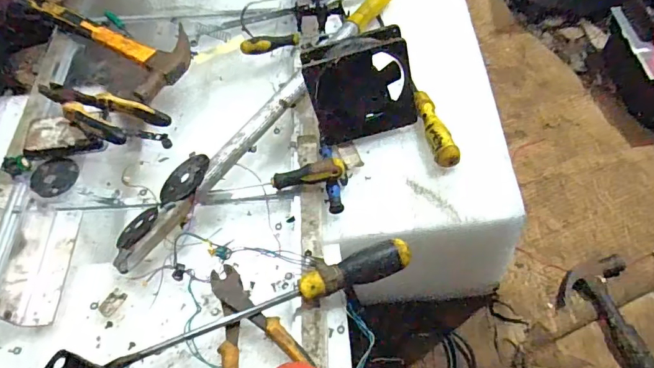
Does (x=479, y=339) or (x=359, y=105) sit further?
(x=479, y=339)

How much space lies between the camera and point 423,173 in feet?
1.747

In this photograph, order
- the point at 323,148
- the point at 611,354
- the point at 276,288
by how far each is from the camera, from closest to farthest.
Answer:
the point at 276,288 → the point at 323,148 → the point at 611,354

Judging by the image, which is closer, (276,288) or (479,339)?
(276,288)

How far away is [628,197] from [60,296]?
35.40 inches

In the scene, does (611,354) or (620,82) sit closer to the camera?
(611,354)

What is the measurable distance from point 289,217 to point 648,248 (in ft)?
2.091

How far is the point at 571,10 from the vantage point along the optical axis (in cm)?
115.2

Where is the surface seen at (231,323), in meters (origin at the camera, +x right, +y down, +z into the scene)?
(-0.094, 0.138, 0.441)

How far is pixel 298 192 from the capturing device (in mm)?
534

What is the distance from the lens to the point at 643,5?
85.3 cm

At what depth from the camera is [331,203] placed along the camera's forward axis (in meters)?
0.527

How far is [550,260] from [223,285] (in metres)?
0.567

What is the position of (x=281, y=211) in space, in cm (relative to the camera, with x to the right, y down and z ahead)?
(-5.3, 3.1, 51.9)

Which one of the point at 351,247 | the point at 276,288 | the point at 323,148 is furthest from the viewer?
the point at 323,148

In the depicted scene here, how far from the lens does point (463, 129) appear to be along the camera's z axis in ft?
1.801

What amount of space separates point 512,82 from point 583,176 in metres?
0.295

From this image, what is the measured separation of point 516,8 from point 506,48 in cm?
19.0

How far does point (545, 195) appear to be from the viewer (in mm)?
821

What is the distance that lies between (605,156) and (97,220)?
34.60 inches

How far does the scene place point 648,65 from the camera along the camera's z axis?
0.840 metres

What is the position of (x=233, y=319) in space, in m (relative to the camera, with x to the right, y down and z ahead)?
(-0.092, 0.133, 0.440)

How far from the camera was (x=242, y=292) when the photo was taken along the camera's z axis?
46.1 cm
